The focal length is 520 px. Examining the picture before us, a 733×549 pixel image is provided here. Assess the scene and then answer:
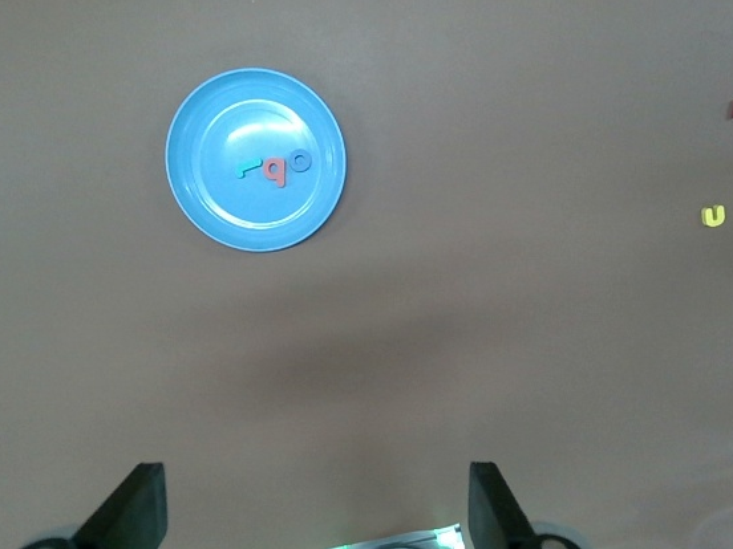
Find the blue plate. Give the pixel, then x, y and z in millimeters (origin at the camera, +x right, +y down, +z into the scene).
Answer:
(255, 215), at (-129, -68, 595)

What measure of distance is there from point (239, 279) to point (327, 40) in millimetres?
289

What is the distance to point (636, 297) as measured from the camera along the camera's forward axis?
656 mm

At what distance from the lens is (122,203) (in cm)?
58.5

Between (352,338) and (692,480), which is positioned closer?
(352,338)

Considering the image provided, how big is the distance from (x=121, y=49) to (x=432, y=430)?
585 millimetres

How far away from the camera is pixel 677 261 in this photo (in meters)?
0.649

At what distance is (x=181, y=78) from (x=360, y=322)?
1.139 ft

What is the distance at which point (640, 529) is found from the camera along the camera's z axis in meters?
0.734

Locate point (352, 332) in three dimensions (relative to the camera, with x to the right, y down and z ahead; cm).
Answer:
(-1.8, 7.2, 63.9)

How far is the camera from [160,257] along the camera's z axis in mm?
602

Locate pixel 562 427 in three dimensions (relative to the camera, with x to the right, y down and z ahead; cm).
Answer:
(26.1, 20.5, 68.9)

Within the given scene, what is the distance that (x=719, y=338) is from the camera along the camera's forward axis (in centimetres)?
67.8

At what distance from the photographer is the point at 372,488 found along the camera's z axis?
689 millimetres

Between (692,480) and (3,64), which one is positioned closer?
(3,64)

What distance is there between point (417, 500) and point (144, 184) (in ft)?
1.761

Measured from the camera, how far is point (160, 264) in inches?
23.76

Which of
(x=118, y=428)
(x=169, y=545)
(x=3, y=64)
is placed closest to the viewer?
(x=3, y=64)
